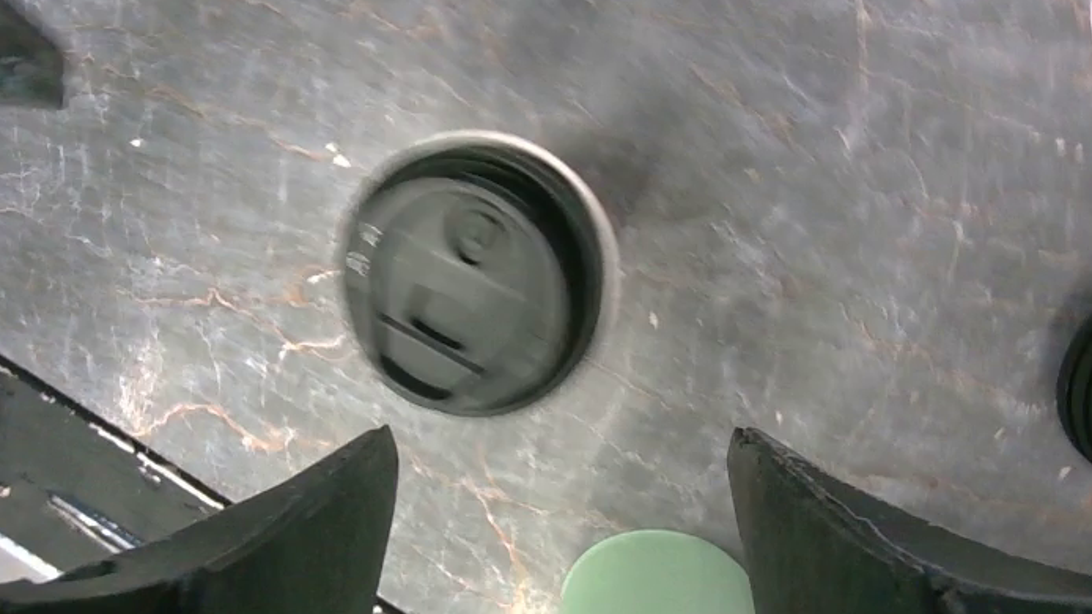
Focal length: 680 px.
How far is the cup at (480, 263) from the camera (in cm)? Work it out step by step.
Real size ≈ 8.8 cm
Edge pixels: (480, 131), (480, 416)
Size in pixels = 416 - 131 = 285 px
Depth = focal length · real size / size in pixels = 680 · 8.8 / 285 = 21.0 cm
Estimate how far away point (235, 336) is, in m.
0.357
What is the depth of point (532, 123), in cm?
29.3
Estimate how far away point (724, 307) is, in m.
0.300
